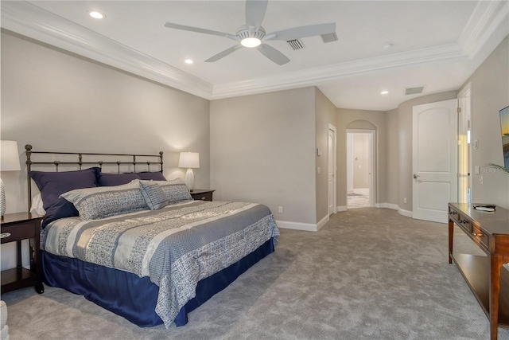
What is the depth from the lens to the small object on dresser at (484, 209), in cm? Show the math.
Opposite edges: (473, 208), (495, 208)
Physical size parallel to the image plane ≈ 21.8 cm
Size in pixels = 495 - 473 = 22 px
Focal length ≈ 270 px
Distance from the camera = focal length × physical size / size in pixels = 270 × 21.8 / 22 = 267.5 cm
